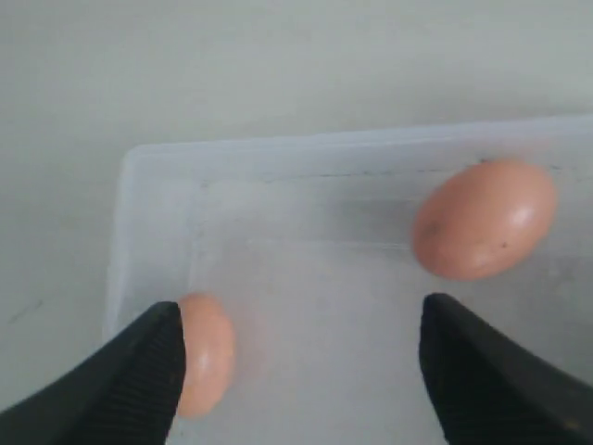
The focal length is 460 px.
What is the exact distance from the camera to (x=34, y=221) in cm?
32.7

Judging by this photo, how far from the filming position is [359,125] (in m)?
0.241

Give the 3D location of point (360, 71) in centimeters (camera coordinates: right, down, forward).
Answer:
(3.5, -7.1, 24.5)

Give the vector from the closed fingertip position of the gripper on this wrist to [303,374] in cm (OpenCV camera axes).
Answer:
(0.3, 5.3, 11.6)

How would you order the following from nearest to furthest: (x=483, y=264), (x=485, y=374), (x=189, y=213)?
(x=485, y=374) → (x=483, y=264) → (x=189, y=213)

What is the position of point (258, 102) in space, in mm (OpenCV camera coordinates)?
(-21, -60, 266)

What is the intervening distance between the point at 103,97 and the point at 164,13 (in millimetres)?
71

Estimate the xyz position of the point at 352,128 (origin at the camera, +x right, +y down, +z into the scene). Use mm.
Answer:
(30, -41, 242)

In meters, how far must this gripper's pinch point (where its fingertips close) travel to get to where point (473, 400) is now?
0.045

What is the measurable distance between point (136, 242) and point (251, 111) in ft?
0.322

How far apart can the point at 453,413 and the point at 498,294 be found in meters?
0.121

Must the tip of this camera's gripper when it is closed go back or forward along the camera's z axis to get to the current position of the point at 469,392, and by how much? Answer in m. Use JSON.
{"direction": "back", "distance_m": 0.028}

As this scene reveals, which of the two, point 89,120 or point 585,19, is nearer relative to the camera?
point 585,19

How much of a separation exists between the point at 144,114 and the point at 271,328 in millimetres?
161

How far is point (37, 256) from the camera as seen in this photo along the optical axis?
0.321m

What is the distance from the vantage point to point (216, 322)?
0.771 ft

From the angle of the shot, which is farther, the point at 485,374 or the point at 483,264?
the point at 483,264

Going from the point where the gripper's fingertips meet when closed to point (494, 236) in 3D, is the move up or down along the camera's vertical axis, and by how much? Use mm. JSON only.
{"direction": "up", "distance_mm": 22}

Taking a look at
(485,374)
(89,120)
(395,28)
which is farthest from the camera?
(89,120)

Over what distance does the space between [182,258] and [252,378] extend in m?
0.080

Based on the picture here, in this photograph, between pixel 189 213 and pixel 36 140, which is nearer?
pixel 189 213

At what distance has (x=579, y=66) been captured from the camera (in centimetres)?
20.6

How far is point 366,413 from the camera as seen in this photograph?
0.222m

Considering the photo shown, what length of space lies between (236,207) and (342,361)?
0.101m

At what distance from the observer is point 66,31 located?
337mm

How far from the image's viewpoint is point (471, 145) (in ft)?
0.595

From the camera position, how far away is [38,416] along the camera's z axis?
69 mm
